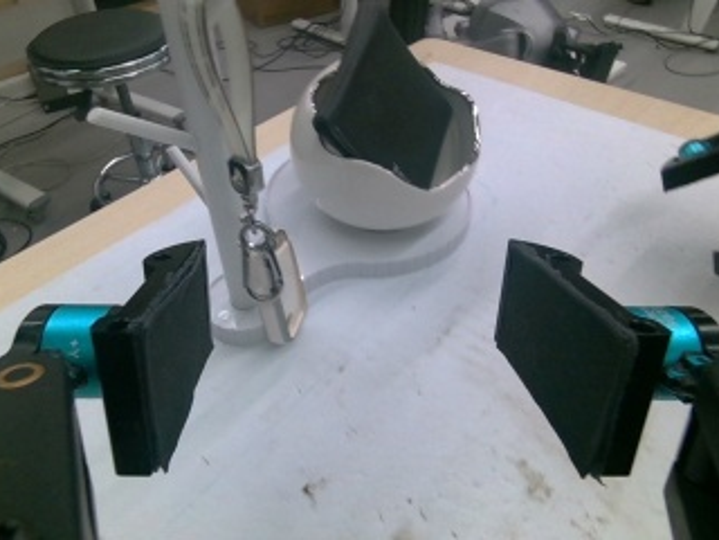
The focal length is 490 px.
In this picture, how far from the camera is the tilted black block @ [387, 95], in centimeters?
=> Looking through the camera, the tilted black block @ [387, 95] is about 31.6 cm away.
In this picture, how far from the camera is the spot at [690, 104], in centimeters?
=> Looking through the camera, the spot at [690, 104] is about 180.5 cm away.
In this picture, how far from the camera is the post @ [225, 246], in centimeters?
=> Looking through the camera, the post @ [225, 246] is about 27.8 cm away.
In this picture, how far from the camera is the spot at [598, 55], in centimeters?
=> Looking through the camera, the spot at [598, 55] is about 171.0 cm away.
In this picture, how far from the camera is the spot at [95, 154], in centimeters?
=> Looking through the camera, the spot at [95, 154] is about 160.2 cm away.
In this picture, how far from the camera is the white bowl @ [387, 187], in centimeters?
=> Looking through the camera, the white bowl @ [387, 187] is about 31.0 cm away.
